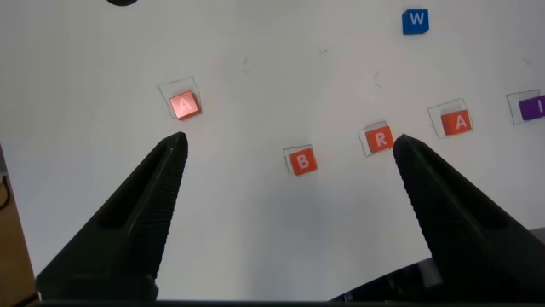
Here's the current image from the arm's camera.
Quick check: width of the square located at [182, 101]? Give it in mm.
31 mm
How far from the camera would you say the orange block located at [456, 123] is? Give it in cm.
38.0 cm
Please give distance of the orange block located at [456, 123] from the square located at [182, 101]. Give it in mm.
375 mm
